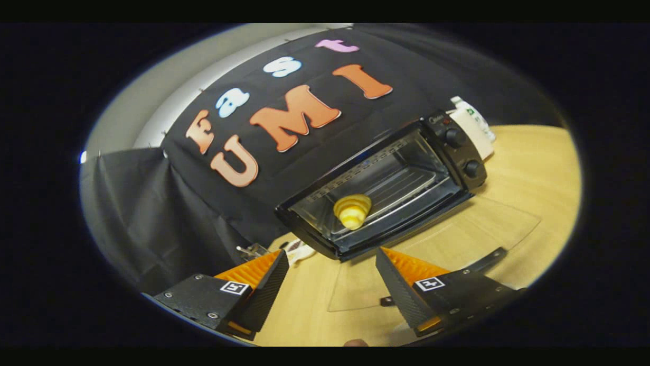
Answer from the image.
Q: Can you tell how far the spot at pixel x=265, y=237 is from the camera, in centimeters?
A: 97.7
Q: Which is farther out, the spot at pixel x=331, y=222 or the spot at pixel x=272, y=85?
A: spot at pixel x=272, y=85
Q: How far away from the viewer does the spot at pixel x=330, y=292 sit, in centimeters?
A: 25.2
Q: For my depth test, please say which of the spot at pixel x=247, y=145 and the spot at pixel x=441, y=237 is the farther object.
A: spot at pixel x=247, y=145
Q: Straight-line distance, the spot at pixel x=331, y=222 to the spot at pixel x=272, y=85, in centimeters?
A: 79.1
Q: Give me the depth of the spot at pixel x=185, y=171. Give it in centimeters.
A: 85.8
